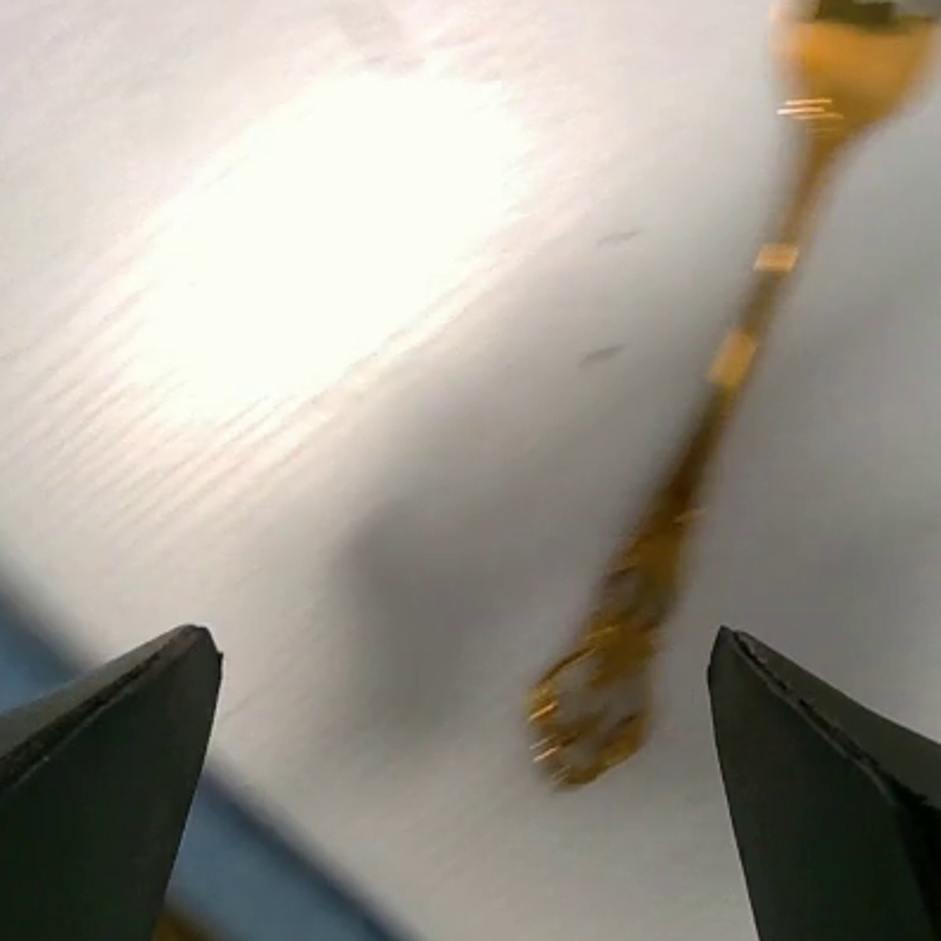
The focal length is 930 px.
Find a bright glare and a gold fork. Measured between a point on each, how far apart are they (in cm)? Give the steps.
Bright glare: at (355, 205), depth ≈ 17.4 cm
Gold fork: at (863, 32), depth ≈ 16.2 cm
Difference in the image plane ≈ 9.5 cm
Depth difference = 17.4 - 16.2 = 1.2 cm
Total distance = √(difference in the image plane² + depth difference²) = √(9.5² + 1.2²) = 9.6 cm
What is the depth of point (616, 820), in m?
0.208
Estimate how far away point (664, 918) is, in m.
0.215
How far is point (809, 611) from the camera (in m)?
0.193
